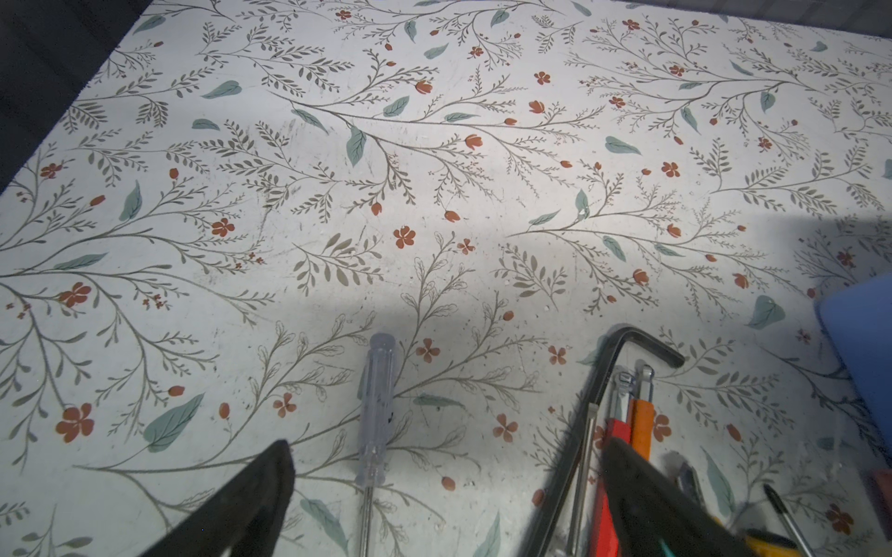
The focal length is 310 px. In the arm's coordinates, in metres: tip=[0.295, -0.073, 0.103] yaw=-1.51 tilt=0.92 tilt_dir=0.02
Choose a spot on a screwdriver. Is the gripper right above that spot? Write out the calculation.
Screwdriver: pixel (376, 416)
Spot straight below the gripper: (435, 452)
Gap right in the image ≈ -0.032 m
Gap up in the image ≈ 0.017 m
Image right, in the arm's axes = (cos(yaw), sin(yaw)) = (cos(-1.51), sin(-1.51)) = (0.061, -0.998)
Image up, in the arm's axes = (-sin(yaw), cos(yaw)) = (0.998, 0.061)
Move = gap right · image right + gap up · image up = -0.032 · (0.061, -0.998) + 0.017 · (0.998, 0.061) = (0.015, 0.033) m
Target = tip + move = (0.295, -0.073) + (0.015, 0.033) = (0.310, -0.040) m
Length of the move = √(0.015² + 0.033²) = 0.036 m
Lined up (within 0.02 m)? 0.036 ≥ 0.02, so no
